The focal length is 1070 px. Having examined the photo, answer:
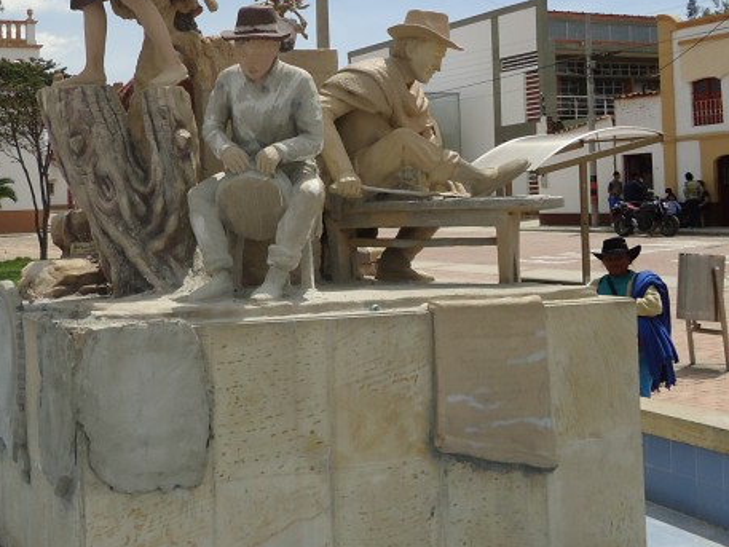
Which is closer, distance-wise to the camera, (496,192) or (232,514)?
(232,514)

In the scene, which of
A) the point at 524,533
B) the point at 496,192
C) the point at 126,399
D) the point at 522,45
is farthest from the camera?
the point at 522,45

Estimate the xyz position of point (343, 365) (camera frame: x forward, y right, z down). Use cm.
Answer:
(479, -10, 40)

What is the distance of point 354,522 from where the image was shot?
4818 millimetres

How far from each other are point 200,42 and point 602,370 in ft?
9.23

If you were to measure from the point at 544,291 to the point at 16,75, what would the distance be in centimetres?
2583

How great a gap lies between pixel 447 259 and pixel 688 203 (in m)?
12.4

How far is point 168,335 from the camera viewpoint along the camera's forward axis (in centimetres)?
442

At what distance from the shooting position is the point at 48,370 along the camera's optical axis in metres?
4.61

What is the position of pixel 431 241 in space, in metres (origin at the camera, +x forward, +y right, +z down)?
(6.00, 0.36, -0.18)

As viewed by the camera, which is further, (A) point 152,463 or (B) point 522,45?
(B) point 522,45

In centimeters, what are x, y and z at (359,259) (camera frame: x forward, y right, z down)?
(649, -4, -9)

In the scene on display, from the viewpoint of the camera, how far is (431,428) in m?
5.00

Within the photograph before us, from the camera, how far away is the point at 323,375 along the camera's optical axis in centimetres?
473

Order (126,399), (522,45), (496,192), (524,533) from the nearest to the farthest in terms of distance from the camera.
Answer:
1. (126,399)
2. (524,533)
3. (496,192)
4. (522,45)

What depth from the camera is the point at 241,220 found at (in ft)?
16.5

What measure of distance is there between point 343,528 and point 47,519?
4.34ft

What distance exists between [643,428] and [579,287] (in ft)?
5.17

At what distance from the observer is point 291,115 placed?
5.00 meters

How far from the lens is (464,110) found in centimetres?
3618

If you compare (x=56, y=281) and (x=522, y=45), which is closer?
(x=56, y=281)

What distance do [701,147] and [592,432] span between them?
31.0m

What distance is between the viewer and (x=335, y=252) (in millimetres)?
5950
